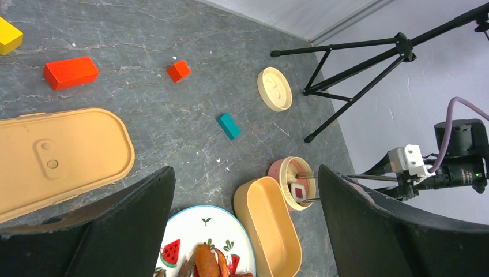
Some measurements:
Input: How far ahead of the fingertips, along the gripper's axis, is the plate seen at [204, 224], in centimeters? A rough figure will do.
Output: 7
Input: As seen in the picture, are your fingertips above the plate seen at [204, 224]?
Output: Yes
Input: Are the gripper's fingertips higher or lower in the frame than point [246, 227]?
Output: Higher
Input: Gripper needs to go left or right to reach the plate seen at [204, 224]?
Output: left
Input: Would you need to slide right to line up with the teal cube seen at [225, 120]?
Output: No
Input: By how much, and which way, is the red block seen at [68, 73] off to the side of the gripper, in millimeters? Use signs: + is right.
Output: -215
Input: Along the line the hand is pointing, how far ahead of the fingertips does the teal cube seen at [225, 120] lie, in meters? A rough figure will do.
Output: 0.25
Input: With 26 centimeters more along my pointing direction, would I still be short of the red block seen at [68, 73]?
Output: No
